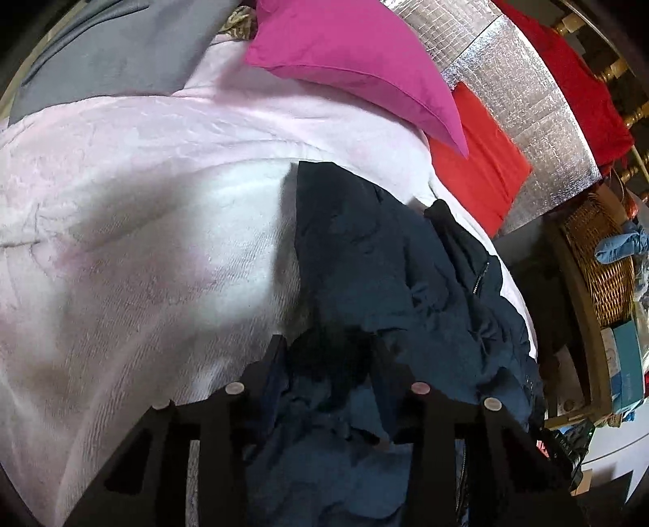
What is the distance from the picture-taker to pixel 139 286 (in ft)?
0.35

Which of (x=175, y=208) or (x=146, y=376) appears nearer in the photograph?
(x=146, y=376)

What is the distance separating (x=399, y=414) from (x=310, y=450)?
0.187ft

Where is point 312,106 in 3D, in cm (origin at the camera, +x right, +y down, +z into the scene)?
(-1.5, -23.6, 28.4)

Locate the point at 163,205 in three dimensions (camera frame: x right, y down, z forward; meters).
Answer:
(-0.103, -0.047, 0.133)

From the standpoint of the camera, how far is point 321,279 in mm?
142

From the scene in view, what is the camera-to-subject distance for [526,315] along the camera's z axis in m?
0.61

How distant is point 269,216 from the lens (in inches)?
7.14

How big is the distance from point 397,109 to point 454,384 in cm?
34.0

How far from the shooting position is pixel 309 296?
0.462 feet

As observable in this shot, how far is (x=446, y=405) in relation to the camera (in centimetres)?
6.5

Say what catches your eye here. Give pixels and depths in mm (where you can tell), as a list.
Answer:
- pink pillow (349, 53)
- navy jacket (377, 260): 158 mm

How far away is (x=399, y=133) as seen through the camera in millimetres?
337

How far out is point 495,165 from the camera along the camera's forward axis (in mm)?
582

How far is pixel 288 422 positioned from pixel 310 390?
19 millimetres

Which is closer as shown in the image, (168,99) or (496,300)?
(168,99)

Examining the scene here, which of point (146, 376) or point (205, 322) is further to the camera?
point (205, 322)

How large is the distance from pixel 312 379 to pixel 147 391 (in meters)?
0.09
